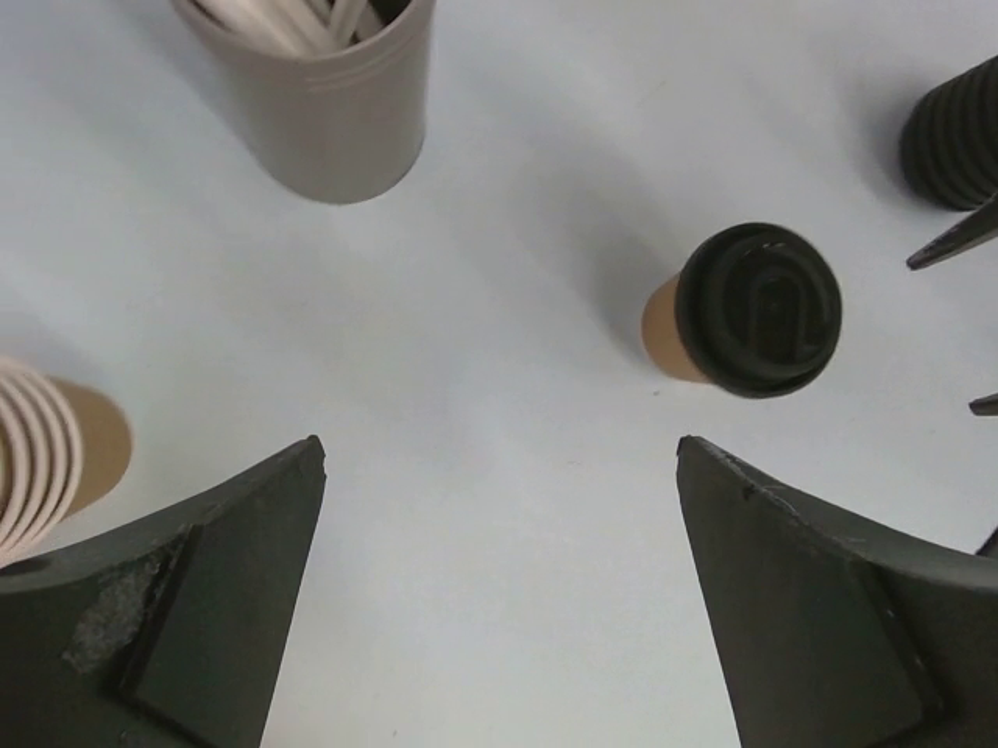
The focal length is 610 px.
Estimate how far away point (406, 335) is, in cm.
36.3
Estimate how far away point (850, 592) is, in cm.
7.5
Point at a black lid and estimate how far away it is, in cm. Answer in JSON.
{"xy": [757, 299], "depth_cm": 29.2}
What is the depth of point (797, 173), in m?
0.414
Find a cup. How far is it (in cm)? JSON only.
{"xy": [334, 123], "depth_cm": 26.0}
